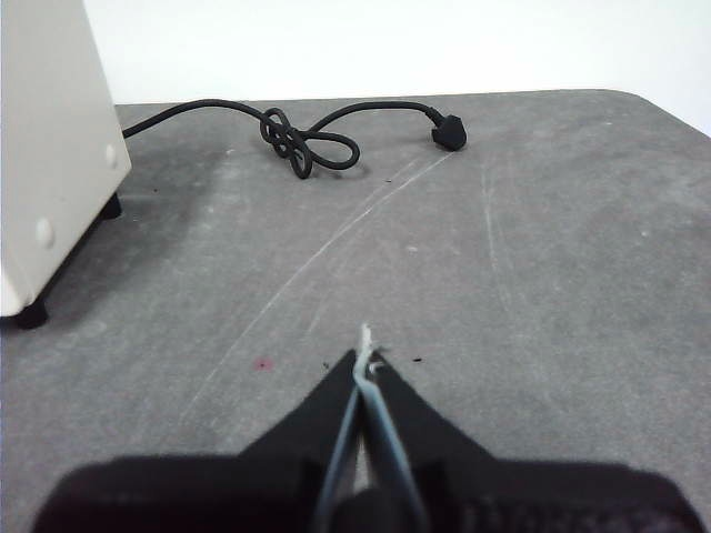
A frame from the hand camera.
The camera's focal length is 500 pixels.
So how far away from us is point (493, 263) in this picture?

0.365 m

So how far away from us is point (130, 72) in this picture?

0.681 m

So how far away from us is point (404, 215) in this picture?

0.428 m

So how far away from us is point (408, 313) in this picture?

0.322 m

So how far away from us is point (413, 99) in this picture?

0.699 m

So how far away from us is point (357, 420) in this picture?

0.110 m

